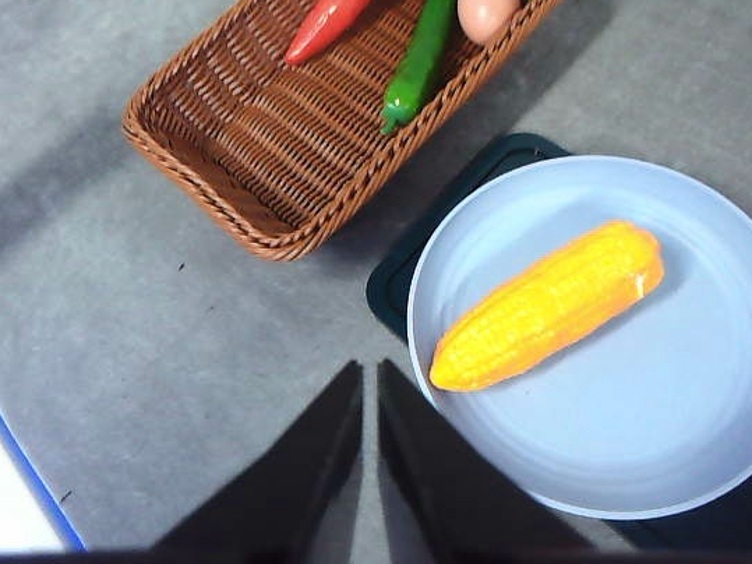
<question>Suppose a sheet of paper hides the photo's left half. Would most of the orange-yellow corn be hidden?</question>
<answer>No.</answer>
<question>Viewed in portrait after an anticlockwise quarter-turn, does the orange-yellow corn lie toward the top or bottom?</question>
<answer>Top.</answer>
